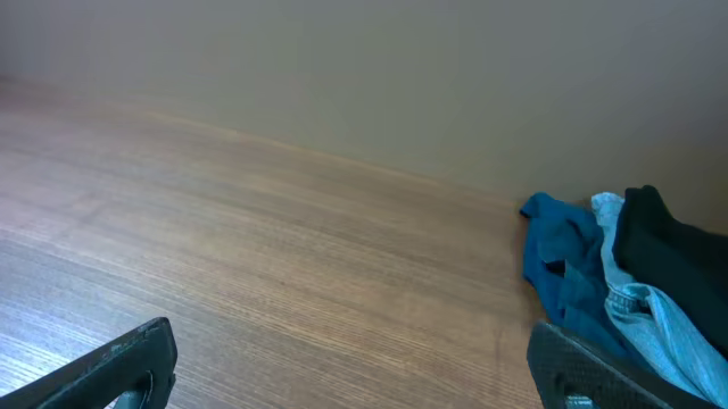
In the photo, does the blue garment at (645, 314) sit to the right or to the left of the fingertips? right
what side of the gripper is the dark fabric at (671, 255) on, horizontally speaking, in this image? right
